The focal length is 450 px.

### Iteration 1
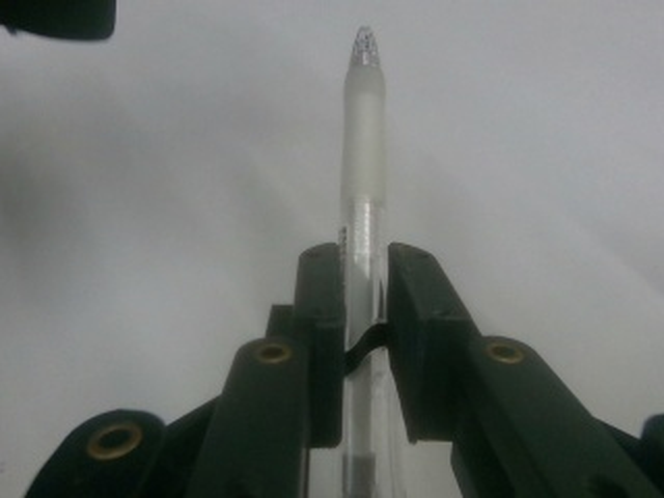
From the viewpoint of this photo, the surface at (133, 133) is 21.4 cm away.
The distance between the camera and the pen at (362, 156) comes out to 9.6 cm.
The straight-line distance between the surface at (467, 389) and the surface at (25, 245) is 18.5 cm.

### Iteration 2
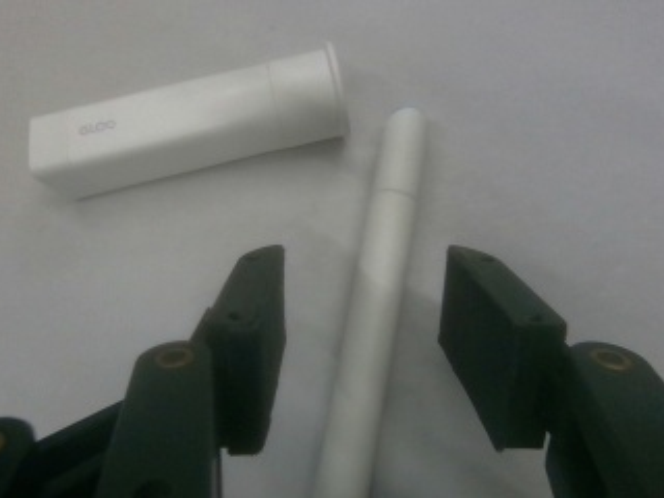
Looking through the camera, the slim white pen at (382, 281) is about 12.0 cm away.

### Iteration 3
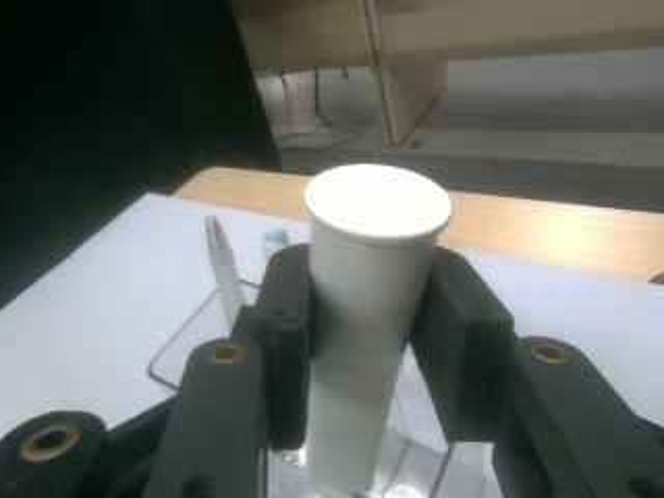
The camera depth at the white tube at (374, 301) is 8.2 cm.
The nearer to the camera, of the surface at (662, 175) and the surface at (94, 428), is the surface at (94, 428).
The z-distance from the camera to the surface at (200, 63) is 121.4 cm.
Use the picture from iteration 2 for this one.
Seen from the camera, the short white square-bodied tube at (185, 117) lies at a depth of 12.0 cm.
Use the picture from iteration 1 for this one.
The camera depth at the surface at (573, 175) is 20.4 cm.
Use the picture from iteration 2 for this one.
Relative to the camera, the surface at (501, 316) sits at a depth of 7.4 cm.
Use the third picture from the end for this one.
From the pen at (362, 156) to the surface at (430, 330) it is 4.2 cm.
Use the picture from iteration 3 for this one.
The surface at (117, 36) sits 106.0 cm from the camera.
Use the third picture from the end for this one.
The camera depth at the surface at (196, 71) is 24.0 cm.
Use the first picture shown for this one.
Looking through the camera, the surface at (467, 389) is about 6.7 cm away.
